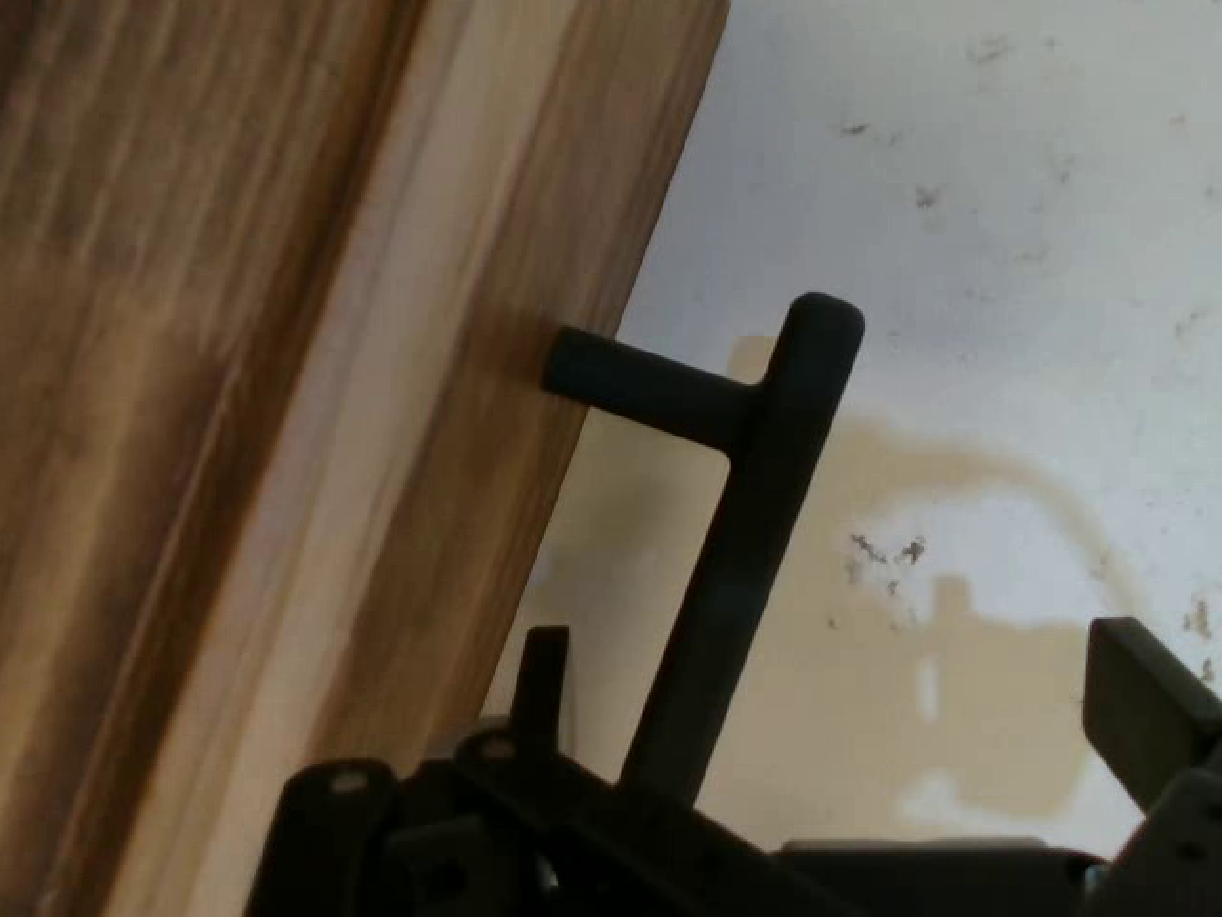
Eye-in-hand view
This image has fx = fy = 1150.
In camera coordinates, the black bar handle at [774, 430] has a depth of 0.215m.
